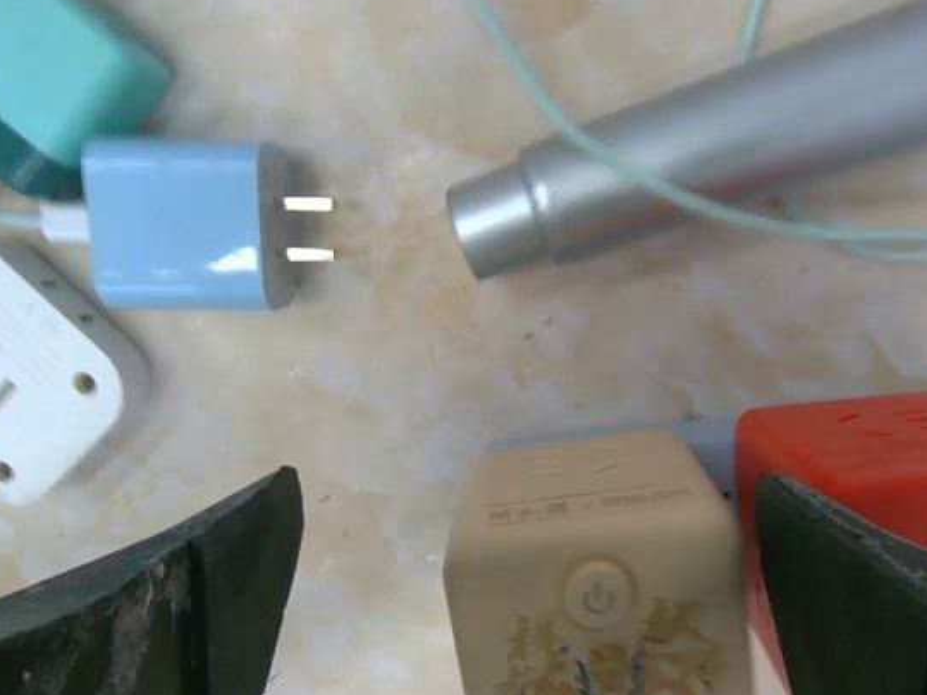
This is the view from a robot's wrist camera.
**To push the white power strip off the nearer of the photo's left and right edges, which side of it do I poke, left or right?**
right

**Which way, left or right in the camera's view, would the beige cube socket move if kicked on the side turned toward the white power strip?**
right

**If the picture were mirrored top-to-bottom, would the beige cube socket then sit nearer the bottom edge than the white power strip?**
no

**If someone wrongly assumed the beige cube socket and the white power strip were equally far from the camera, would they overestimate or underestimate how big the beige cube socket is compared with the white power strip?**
overestimate

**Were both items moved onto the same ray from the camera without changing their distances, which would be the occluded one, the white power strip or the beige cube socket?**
the white power strip

